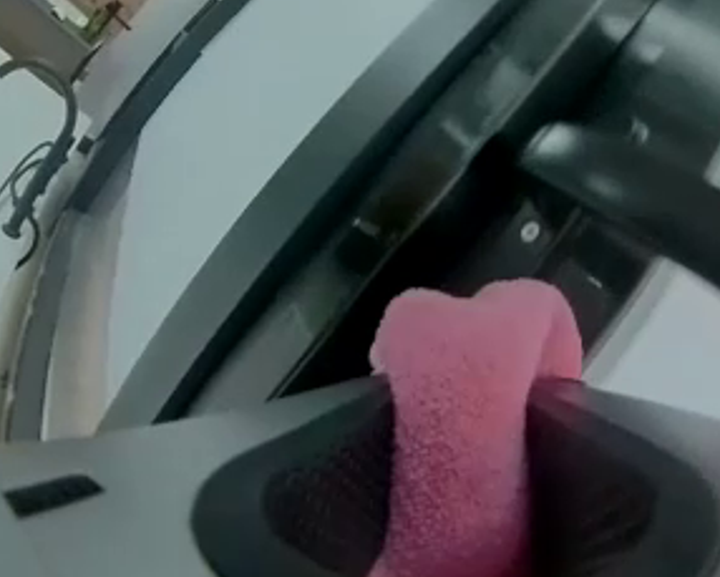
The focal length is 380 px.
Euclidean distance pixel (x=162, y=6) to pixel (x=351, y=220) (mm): 2790
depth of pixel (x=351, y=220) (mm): 178
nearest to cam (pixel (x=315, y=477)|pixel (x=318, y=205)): pixel (x=315, y=477)
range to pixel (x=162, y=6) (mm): 1982
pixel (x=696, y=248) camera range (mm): 64
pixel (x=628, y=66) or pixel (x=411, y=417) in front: pixel (x=411, y=417)
